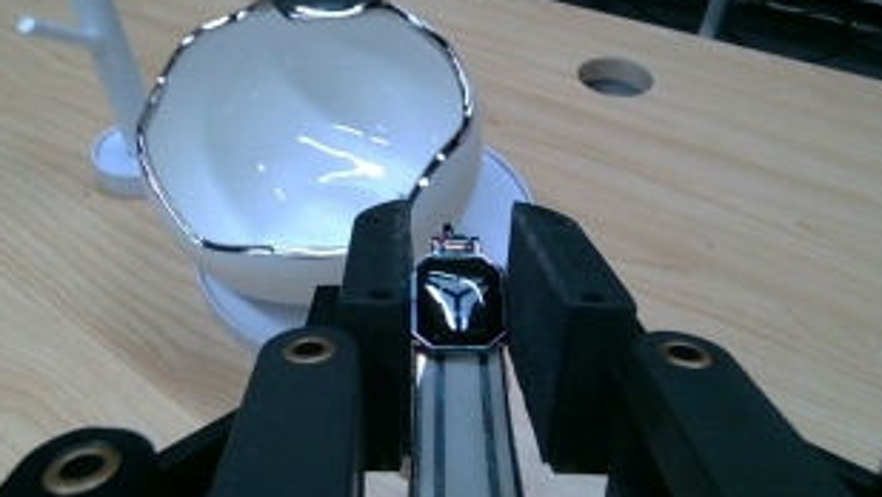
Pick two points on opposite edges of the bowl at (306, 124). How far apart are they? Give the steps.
Physical span: about 12.5 cm
Opposite edges: (162, 213), (457, 58)
Span in the image = sqrt((457 - 162)^2 + (213 - 58)^2) = 333 px
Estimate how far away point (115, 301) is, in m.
0.29
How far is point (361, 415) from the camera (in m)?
0.07
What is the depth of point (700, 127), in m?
0.38
